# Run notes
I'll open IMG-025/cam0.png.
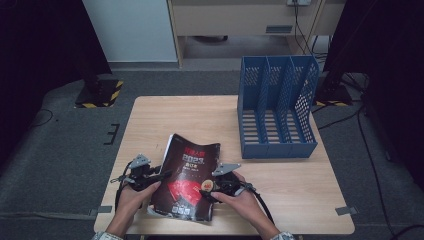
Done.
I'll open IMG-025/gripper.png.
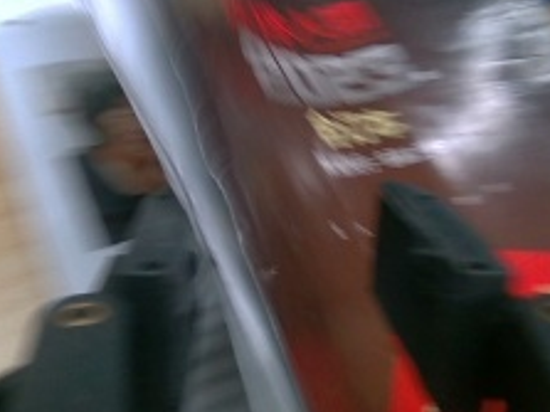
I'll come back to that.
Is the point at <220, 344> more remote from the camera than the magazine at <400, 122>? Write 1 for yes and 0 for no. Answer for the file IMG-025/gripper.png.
0
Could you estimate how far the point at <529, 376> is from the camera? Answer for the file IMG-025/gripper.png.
Approximately 64 mm.
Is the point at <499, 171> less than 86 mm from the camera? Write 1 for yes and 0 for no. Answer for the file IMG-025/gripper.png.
0
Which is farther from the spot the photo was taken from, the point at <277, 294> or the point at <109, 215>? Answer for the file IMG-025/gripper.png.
The point at <109, 215>.
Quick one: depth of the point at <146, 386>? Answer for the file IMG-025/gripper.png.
Approximately 75 mm.
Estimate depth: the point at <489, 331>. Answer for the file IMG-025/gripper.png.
Approximately 73 mm.
